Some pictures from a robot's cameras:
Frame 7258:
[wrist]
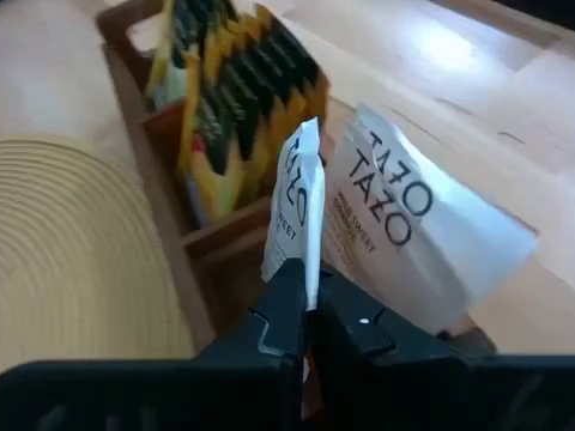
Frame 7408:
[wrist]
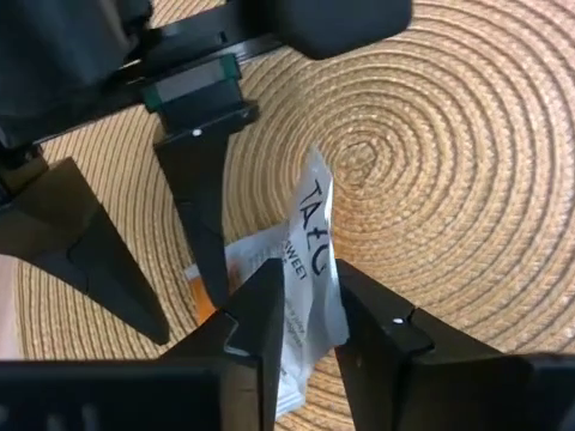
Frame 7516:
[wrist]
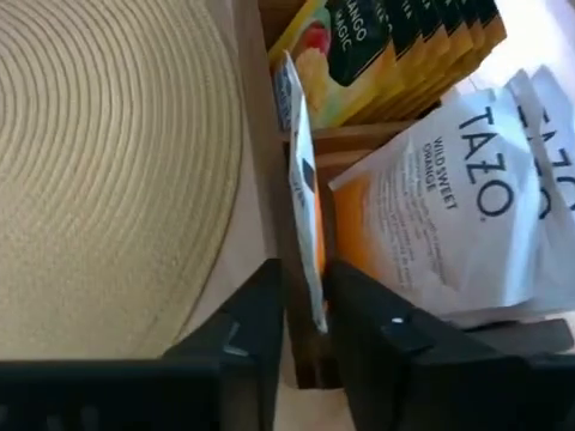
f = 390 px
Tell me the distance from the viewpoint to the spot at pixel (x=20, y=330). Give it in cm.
14.8
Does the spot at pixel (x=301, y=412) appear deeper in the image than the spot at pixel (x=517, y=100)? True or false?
true
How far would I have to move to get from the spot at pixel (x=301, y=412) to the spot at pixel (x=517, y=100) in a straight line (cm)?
12.8
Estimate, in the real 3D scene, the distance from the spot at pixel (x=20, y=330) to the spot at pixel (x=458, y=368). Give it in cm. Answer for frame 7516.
16.2
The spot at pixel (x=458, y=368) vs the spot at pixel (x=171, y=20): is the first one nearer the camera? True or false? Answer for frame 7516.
true
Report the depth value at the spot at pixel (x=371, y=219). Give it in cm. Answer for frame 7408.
13.8
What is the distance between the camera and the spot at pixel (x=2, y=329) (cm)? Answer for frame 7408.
19.7
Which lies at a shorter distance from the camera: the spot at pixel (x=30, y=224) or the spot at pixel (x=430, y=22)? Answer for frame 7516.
spot at pixel (x=430, y=22)
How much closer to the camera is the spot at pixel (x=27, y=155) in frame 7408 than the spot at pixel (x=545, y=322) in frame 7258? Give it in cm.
3.7
